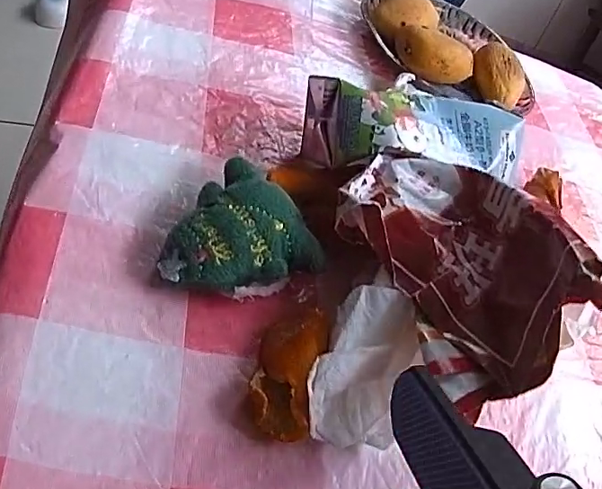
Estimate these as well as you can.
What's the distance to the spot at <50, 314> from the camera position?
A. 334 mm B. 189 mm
B.

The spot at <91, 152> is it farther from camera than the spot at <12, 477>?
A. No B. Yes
B.

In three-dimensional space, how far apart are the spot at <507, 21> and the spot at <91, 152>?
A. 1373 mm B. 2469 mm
A.

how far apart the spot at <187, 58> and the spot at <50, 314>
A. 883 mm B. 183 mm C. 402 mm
B.

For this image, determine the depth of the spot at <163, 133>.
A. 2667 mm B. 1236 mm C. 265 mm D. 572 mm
C.

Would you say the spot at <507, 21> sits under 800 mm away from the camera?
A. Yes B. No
B.

